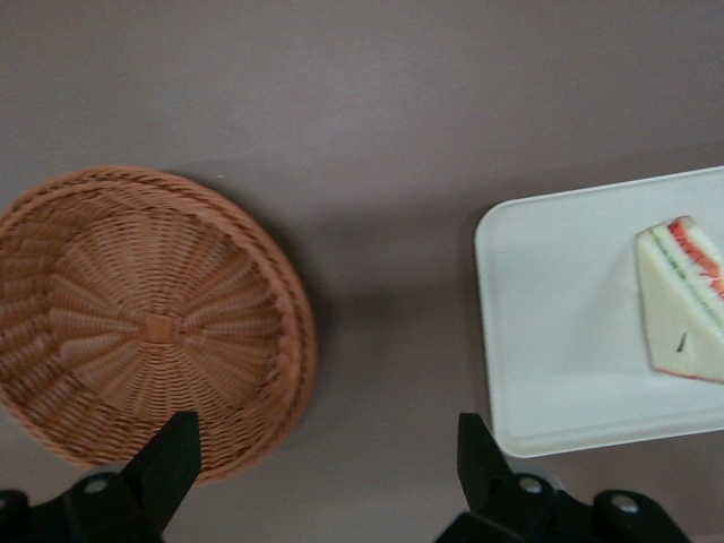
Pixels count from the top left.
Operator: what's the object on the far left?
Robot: It's a round brown wicker basket.
Operator: Which is the closer of the two, the point at (273, 264) or the tray at (554, 341)?
Robot: point at (273, 264)
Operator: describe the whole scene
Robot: The camera looks down on a plain grey surface with an empty round wicker basket on the left. On the right, a white tray with rounded corners holds a triangular sandwich wedge and runs out of frame. Two black gripper fingers reach in from the bottom edge.
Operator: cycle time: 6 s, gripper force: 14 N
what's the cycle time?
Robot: The cycle time is 6 s.
Operator: i need the depth for the point at (353, 98)
Measure in centimetres. Digits only.
Robot: 36.6
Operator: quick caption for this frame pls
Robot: A round woven basket and a white tray holding a sandwich wedge sit on a grey surface, with black gripper parts at the bottom edge.
